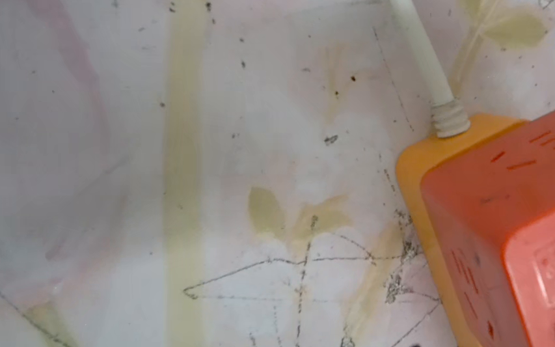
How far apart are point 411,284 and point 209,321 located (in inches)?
3.01

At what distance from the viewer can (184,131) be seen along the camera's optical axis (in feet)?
0.537

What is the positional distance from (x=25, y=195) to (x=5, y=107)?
0.026 m

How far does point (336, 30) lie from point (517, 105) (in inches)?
3.21

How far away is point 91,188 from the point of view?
166 mm

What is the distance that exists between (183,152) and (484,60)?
118 millimetres

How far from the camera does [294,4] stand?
157 mm

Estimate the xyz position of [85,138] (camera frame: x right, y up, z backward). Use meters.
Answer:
(-0.058, 0.011, -0.163)

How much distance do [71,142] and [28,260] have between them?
3.7 cm

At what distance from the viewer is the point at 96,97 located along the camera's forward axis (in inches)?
6.35

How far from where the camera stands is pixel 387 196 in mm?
169

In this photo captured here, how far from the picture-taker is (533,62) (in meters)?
0.162

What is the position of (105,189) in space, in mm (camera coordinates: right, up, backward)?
(-52, -4, -166)

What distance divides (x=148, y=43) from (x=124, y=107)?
21 millimetres

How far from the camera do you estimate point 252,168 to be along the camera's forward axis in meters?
0.166

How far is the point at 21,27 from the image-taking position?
0.158 meters

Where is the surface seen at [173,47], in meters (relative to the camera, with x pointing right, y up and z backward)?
(-0.032, 0.040, -0.159)

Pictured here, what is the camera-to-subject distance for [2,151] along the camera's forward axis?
163 mm
